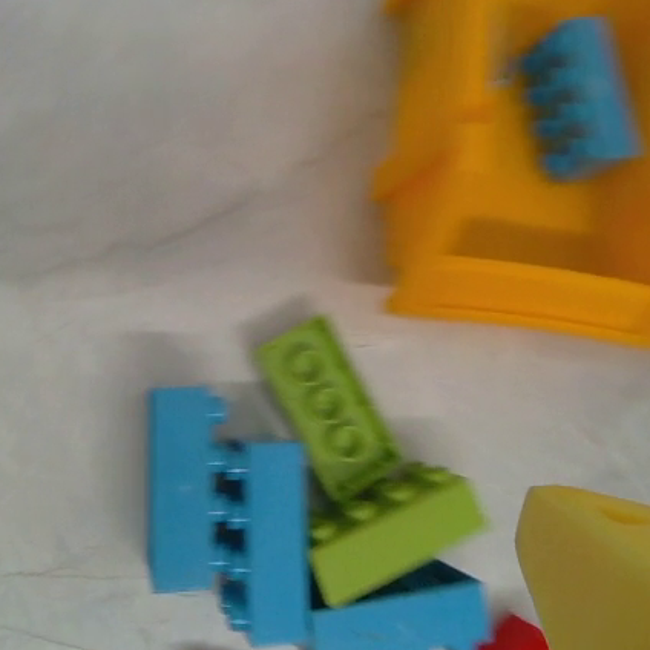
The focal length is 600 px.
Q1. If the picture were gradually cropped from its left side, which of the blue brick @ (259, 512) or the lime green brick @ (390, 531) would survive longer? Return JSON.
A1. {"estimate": "the lime green brick"}

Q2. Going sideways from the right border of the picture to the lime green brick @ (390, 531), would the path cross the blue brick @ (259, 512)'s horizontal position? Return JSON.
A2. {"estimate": "no"}

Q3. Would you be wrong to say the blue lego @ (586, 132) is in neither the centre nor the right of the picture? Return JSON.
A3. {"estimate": "yes"}

